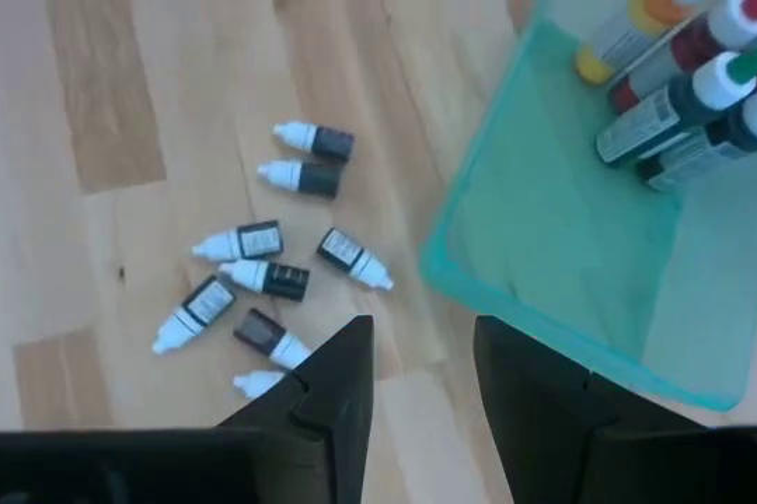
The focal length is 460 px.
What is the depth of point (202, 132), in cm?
27.5
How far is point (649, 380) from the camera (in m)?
0.235
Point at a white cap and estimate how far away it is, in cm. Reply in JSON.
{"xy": [250, 382], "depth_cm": 23.8}
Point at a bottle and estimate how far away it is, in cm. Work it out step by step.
Pixel: (686, 104)
Opposite edges: (679, 77), (705, 123)
Size in pixels = sqrt((705 - 679)^2 + (123 - 77)^2) = 53 px
True size: about 3.1 cm
Depth = focal length * true size / size in pixels = 460 * 3.1 / 53 = 26.9 cm
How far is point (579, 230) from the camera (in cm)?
31.6
